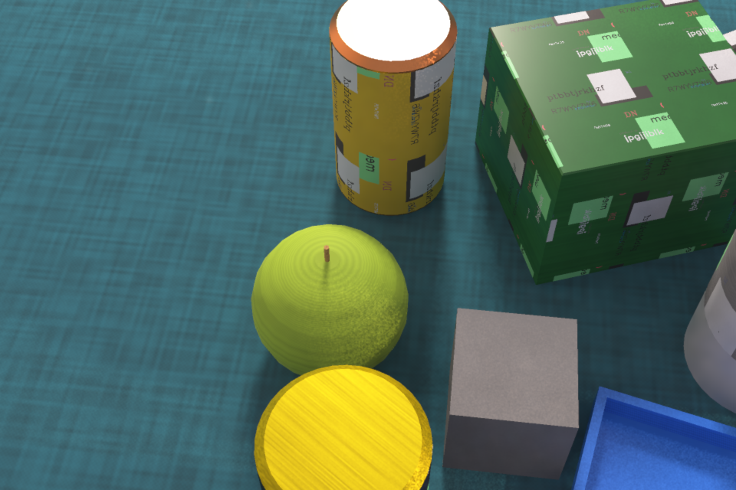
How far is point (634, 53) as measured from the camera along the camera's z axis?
1.677ft

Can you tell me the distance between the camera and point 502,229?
561mm

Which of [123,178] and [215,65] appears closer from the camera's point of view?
[123,178]

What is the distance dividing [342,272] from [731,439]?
207 mm

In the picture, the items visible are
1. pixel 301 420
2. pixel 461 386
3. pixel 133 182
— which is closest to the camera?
pixel 301 420

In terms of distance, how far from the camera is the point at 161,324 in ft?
1.714

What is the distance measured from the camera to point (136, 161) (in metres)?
0.594

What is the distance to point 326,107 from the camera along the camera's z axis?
622 millimetres

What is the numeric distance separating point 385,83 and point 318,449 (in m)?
0.205

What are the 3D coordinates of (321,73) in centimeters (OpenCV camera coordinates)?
(-3.1, -11.6, 64.1)

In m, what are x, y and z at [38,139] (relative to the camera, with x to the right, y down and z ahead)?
(-0.210, -0.067, 0.606)

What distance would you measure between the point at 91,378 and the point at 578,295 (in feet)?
0.882

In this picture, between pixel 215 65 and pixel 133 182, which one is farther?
pixel 215 65

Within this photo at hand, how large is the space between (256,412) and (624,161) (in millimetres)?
224

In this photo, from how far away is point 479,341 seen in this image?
448mm

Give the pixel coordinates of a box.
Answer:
[611, 135]

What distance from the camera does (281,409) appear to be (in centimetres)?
35.6

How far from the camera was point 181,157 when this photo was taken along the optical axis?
59.6 centimetres

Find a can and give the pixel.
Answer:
[392,101]
